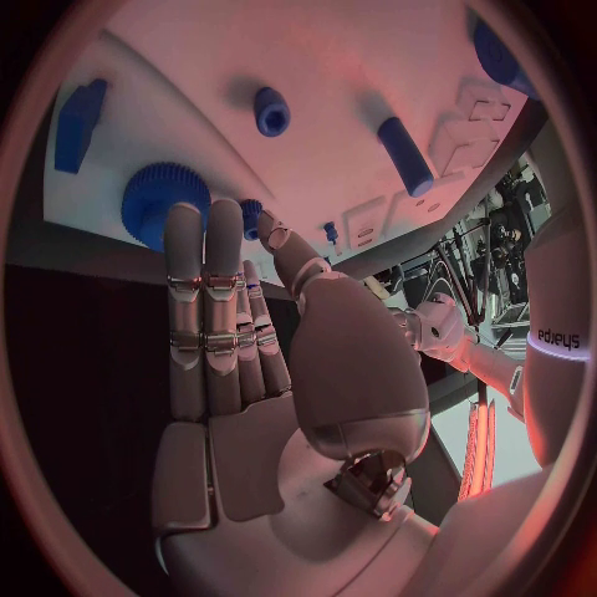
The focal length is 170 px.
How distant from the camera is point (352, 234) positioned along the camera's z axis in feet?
0.693

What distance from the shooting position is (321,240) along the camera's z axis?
22.0 centimetres

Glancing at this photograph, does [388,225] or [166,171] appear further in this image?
[388,225]

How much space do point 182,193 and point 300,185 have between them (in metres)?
0.079

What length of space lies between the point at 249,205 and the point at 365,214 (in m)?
0.127

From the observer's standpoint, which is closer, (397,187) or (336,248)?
(397,187)

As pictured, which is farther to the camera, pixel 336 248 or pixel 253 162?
pixel 336 248

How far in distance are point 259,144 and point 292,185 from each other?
4.3 cm

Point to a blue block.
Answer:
(78, 118)

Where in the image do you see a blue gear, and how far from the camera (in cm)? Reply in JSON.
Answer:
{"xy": [166, 192], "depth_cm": 6.8}

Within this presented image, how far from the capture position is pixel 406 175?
67mm

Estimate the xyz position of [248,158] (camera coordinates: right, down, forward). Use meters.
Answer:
(-0.024, -0.058, 0.074)

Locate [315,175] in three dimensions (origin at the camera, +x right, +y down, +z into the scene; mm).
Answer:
(15, -69, 106)

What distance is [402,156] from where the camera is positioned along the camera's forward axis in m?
0.065

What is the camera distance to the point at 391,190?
0.480 feet

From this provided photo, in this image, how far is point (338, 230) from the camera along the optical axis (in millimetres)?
208

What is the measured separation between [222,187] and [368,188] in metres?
0.127

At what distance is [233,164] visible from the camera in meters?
0.085

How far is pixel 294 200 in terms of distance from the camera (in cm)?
12.8
